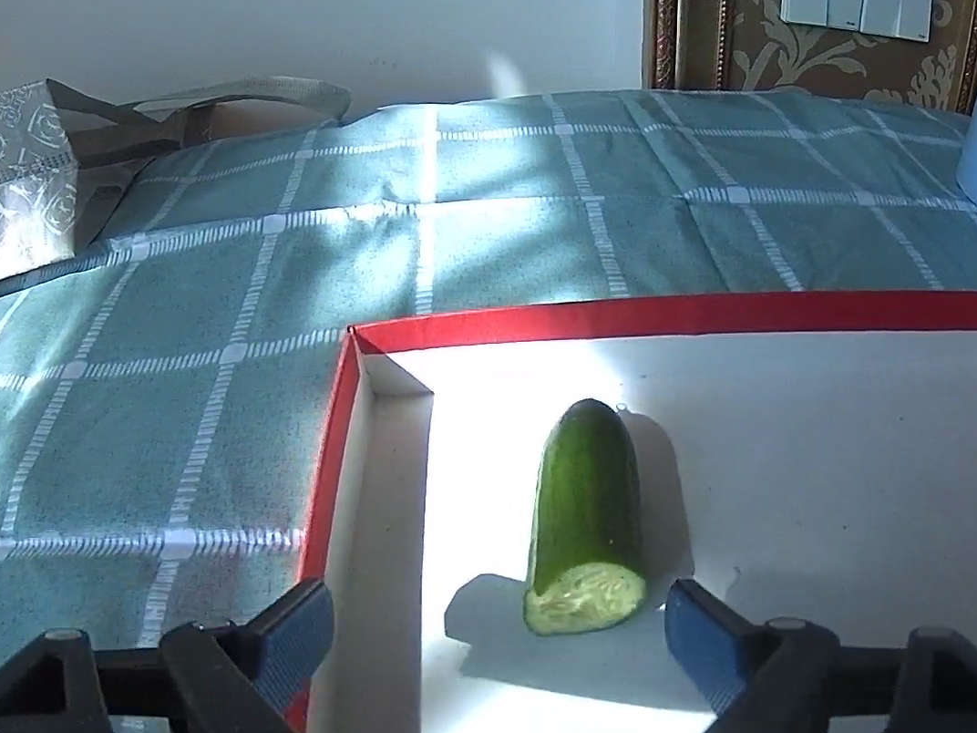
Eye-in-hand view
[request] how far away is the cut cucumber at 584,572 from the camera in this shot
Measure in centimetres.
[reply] About 17.2 centimetres.
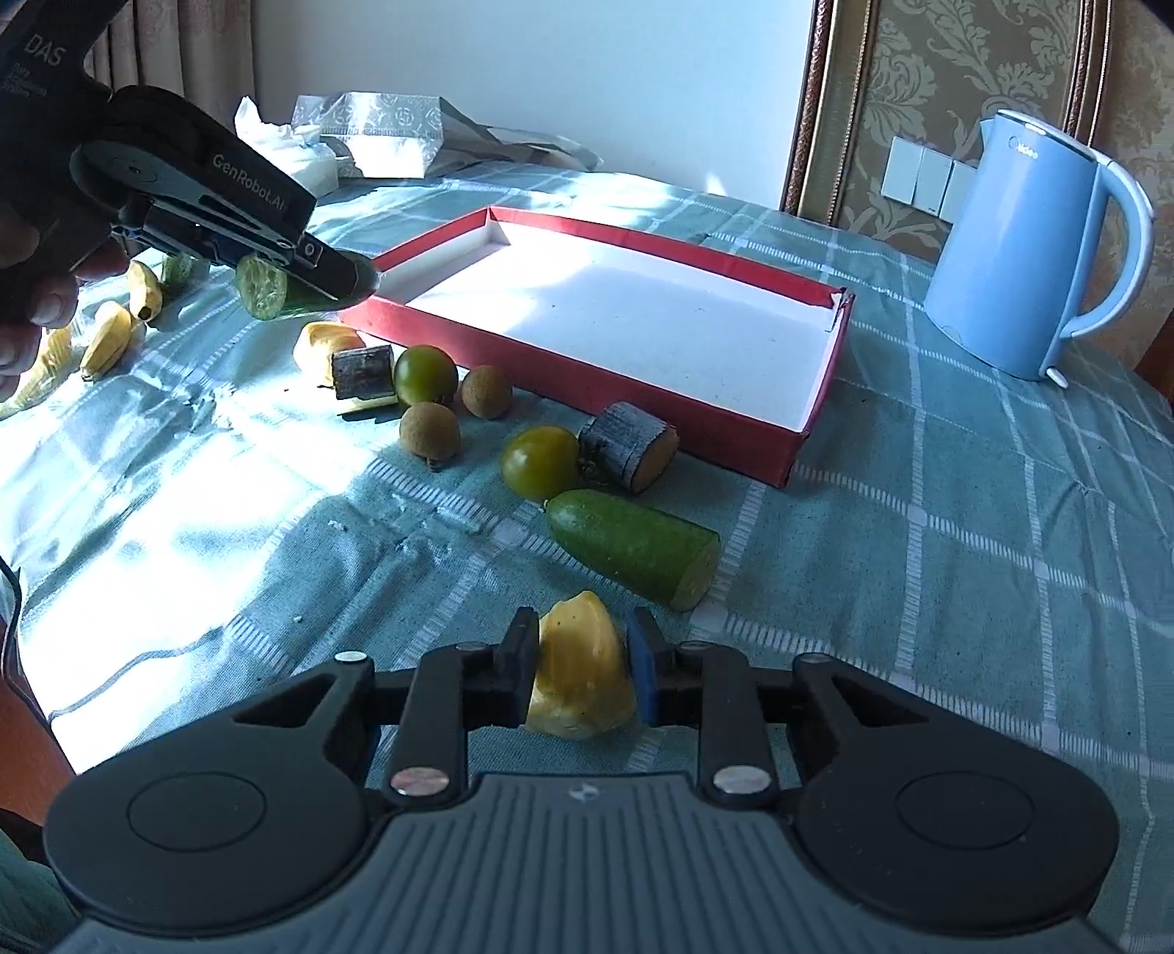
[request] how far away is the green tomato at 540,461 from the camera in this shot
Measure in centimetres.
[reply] About 23.0 centimetres.
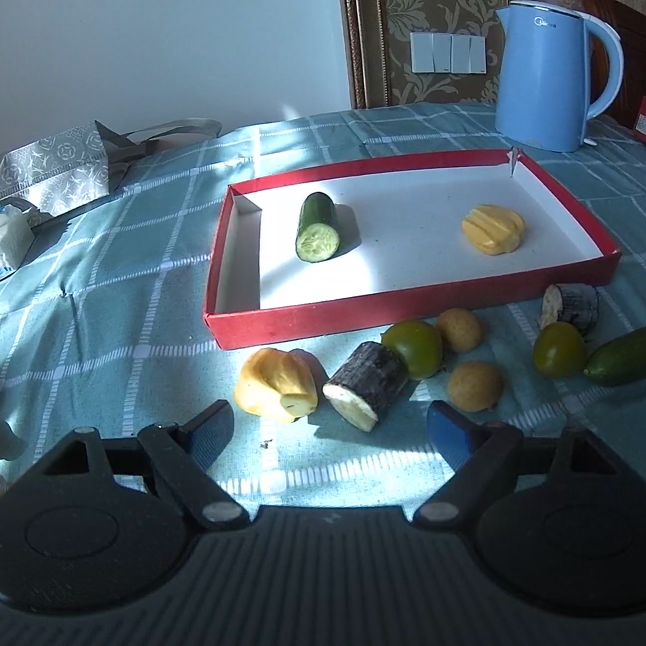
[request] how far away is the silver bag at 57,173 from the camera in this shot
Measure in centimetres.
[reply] About 41.2 centimetres.
